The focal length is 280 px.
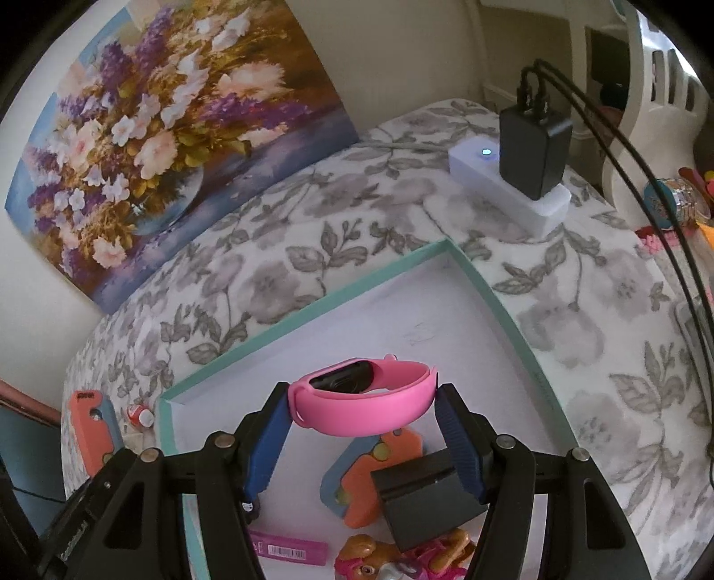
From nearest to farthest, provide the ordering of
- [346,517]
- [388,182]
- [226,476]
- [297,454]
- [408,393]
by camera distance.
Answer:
[226,476]
[408,393]
[346,517]
[297,454]
[388,182]

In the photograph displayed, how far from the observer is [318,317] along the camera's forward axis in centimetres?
19.7

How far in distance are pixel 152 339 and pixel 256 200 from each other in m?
0.242

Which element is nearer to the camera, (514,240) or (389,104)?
(514,240)

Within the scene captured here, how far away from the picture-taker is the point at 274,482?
16.9 centimetres

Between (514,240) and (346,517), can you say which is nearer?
(346,517)

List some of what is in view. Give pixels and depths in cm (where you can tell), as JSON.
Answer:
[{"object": "black box-shaped block", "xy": [424, 495], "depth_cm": 10.1}, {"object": "flat pink barcoded pack", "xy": [290, 548]}, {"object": "black oval screen", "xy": [352, 379], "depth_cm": 12.8}]

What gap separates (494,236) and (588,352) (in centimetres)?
11.7

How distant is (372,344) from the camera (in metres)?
0.191

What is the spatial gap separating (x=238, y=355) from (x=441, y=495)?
17.5cm

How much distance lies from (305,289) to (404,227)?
0.335ft

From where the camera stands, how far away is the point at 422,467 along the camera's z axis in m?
0.119

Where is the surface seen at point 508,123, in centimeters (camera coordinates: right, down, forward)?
(9.8, -12.7, 13.0)

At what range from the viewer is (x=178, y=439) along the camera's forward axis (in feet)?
0.666

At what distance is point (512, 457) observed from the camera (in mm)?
62

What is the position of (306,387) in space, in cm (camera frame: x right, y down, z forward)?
(-2.2, 2.9, 10.5)

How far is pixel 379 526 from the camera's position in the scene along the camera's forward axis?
13.6cm

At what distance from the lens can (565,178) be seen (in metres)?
0.198
